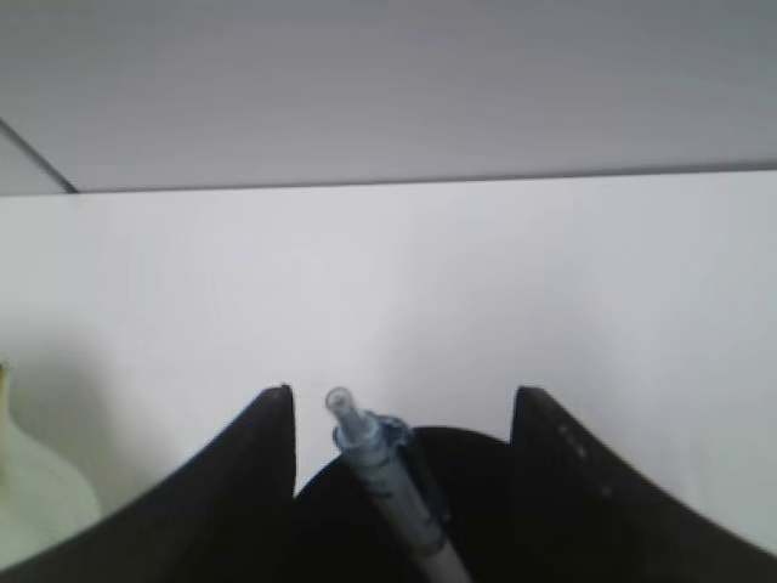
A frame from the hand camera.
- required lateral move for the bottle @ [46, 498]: left
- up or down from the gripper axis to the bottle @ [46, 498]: down
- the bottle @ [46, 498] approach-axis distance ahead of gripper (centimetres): 5.7
